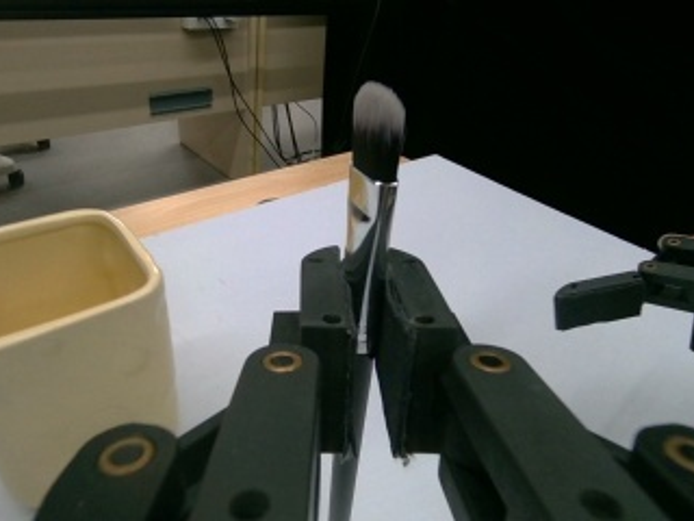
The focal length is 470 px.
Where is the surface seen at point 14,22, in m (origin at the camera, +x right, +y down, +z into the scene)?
(-0.794, -0.568, 1.057)

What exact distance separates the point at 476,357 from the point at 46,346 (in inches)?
6.11

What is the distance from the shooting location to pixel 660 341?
376 mm

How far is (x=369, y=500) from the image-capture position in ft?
0.786

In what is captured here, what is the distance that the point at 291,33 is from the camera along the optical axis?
5.183 feet

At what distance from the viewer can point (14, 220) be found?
1431 millimetres

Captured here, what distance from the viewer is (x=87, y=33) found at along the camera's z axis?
1173mm

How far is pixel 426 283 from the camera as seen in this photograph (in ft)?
0.304

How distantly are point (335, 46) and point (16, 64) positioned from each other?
0.854m

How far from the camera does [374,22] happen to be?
4.401ft

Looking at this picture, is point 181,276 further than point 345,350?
Yes

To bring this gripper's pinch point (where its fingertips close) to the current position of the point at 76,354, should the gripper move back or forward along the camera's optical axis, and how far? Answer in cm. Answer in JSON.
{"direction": "forward", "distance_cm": 5.8}

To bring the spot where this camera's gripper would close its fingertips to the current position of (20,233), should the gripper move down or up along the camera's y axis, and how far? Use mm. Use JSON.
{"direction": "up", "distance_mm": 20}

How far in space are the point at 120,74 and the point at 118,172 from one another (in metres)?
0.593

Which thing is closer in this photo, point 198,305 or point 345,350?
point 345,350

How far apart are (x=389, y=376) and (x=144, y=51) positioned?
1.474 meters

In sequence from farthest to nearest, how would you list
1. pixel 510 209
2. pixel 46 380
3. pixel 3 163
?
1. pixel 3 163
2. pixel 510 209
3. pixel 46 380

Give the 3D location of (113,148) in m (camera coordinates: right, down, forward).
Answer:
(-1.011, -0.485, 1.963)

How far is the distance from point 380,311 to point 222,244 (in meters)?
0.337

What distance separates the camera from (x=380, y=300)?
94mm

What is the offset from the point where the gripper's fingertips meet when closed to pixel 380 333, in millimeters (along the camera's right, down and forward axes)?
(6, 7, -19)

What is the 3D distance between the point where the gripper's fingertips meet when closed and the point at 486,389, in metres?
0.052

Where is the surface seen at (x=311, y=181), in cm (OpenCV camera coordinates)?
(-4.5, -9.7, 57.8)

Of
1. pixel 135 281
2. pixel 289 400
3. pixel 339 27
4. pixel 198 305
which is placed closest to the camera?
pixel 289 400

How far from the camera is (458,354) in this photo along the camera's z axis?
0.245ft

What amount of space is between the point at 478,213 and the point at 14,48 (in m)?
1.204
